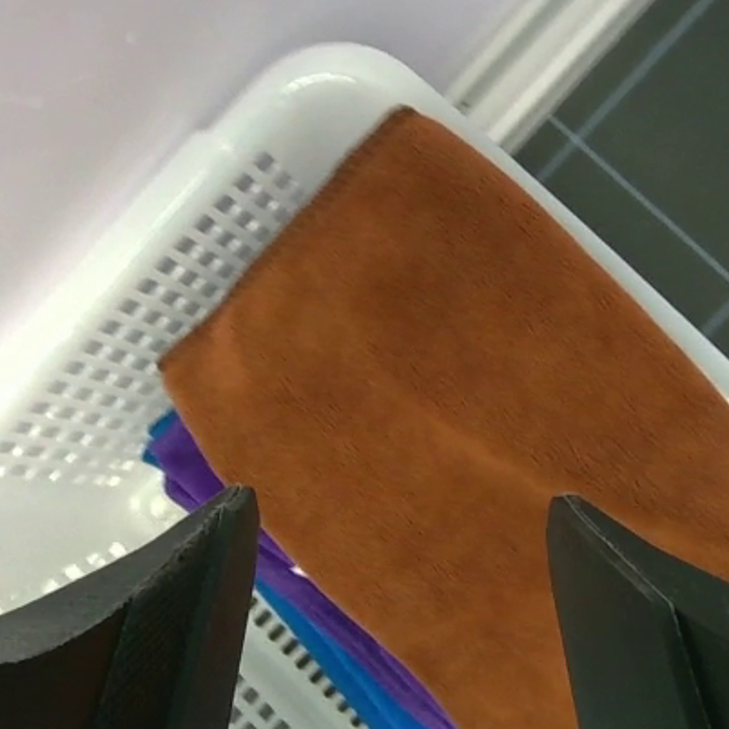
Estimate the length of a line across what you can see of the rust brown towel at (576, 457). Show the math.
True span ≈ 14.3 cm
Opposite edges: (379, 637), (686, 357)
Span in pixels = sqrt((686 - 379)^2 + (637 - 357)^2) = 416 px
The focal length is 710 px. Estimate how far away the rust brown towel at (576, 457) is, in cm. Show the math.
Depth = focal length * true span / span in pixels = 710 * 14.3 / 416 = 24.4 cm
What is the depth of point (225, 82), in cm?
23.6
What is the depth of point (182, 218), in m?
0.245
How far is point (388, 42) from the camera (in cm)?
29.0
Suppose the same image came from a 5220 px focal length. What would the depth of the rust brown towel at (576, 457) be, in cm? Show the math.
Depth = focal length * true span / span in pixels = 5220 * 14.3 / 416 = 179.4 cm
